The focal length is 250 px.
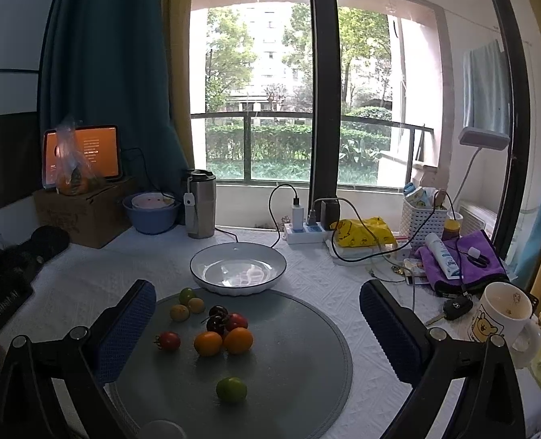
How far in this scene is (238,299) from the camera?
1.281 ft

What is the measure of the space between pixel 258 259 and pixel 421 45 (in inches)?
89.58

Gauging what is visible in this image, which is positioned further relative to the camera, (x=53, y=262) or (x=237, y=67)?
(x=237, y=67)

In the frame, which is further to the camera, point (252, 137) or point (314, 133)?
point (252, 137)

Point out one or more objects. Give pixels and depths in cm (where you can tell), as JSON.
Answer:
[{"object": "mug", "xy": [504, 318]}, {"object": "red tomato", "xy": [169, 340], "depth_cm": 26.6}, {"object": "round grey mat", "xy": [301, 348], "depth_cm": 29.4}, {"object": "empty white bowl", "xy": [237, 268], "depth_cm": 47.2}]

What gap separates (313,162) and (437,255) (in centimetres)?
41.8

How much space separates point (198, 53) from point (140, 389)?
2144mm

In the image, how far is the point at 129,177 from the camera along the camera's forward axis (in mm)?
627

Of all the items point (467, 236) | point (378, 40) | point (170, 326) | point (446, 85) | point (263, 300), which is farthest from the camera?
point (378, 40)

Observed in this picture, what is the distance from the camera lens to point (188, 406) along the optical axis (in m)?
0.199

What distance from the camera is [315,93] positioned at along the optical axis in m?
0.590

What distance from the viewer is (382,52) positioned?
1.684m

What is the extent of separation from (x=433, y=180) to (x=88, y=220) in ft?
7.907

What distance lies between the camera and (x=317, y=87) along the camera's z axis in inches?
22.77

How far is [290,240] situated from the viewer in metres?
0.593

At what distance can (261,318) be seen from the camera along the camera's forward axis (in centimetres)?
35.0

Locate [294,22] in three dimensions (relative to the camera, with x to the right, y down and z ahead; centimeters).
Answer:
(21.0, -149.7, 143.9)

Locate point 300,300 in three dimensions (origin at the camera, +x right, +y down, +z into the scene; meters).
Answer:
(0.051, 0.134, 0.392)
